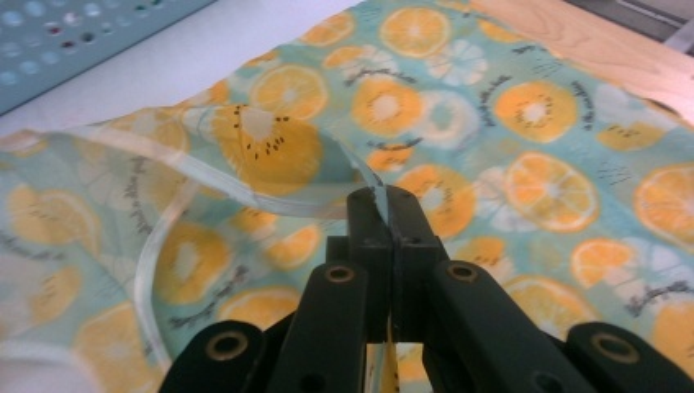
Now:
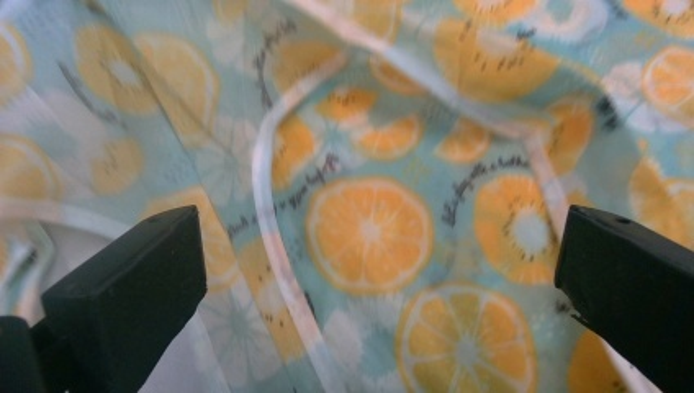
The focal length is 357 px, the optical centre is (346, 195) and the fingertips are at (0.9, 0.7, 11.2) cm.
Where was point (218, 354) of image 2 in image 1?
out of view
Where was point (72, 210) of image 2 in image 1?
[14, 344]
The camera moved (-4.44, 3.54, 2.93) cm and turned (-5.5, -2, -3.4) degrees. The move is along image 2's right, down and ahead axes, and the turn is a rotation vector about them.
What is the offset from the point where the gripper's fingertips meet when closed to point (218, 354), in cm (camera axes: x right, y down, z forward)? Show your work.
In image 1: out of view, so can't triangulate
Depth: about 13.3 cm
Right of the camera = (x - centre x) * depth / focal length = (218 - 346) * 13.3 / 357 = -4.8 cm
Down from the camera = (y - centre y) * depth / focal length = (354 - 195) * 13.3 / 357 = 5.9 cm
From the fingertips = (right, down, depth) - fingertips = (-4.8, 5.9, 13.3) - (0.9, 0.7, 11.2) = (-5.7, 5.2, 2.1) cm
Between the fingers? no
